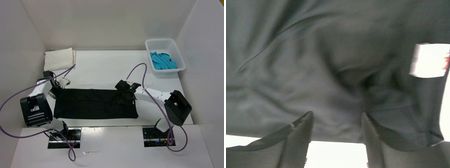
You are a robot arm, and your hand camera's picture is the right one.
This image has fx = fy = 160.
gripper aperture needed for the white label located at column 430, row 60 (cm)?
3.1 centimeters

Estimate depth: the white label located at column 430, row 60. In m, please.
0.140 meters

